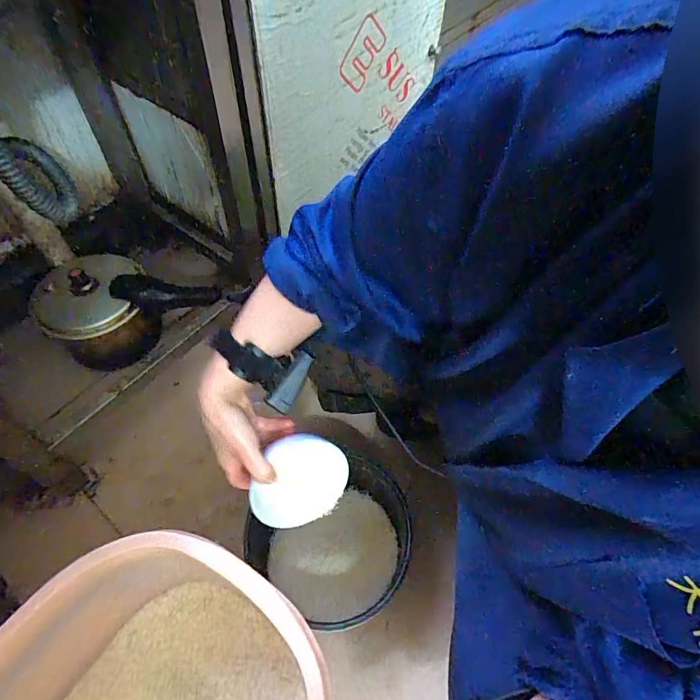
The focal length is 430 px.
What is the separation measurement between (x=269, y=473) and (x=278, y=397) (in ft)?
0.269

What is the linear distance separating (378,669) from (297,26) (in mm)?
866

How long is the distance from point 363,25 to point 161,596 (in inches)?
32.06

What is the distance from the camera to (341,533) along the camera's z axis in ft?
2.156

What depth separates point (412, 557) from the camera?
64.6 centimetres

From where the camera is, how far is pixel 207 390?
0.421 m

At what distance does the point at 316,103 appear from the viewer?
2.152 ft

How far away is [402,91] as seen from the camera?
757mm

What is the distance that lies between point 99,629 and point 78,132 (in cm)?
79.4

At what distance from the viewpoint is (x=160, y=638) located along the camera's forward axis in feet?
1.753

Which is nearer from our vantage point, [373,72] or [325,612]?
[325,612]

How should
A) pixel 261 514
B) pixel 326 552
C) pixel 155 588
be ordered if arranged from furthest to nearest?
pixel 326 552 → pixel 155 588 → pixel 261 514

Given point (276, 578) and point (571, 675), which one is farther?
point (276, 578)

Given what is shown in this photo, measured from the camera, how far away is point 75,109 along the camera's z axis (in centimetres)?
72.7

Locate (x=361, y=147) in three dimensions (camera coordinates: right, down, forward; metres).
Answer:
(0.019, -0.356, 0.764)

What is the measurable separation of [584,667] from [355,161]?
74.5 cm

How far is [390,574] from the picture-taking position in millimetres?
623

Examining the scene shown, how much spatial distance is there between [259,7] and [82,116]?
1.433 ft

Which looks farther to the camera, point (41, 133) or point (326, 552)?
point (41, 133)

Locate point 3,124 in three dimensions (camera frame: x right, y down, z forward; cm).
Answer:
(-52.8, -34.3, 65.2)

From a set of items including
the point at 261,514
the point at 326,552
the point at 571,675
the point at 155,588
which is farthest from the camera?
the point at 326,552

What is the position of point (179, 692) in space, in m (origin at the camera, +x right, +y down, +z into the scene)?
(-0.206, 0.414, 0.514)

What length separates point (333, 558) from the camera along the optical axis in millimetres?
630
